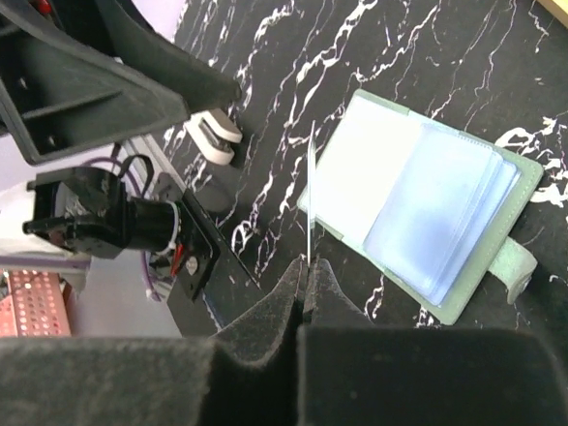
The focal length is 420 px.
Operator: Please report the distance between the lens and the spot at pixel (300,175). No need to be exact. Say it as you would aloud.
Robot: Thirty-seven centimetres
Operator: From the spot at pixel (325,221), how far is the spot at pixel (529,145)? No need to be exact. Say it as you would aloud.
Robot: Fifteen centimetres
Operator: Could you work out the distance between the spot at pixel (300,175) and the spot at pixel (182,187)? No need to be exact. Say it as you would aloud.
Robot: Twenty-three centimetres
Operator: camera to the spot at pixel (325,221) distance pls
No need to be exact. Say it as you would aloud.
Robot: Thirty-one centimetres
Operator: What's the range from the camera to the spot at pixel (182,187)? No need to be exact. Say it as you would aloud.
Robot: Fifty-five centimetres
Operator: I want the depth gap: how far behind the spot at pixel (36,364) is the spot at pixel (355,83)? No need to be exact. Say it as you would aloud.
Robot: Thirty centimetres
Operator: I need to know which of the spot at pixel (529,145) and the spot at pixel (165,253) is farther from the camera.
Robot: The spot at pixel (165,253)
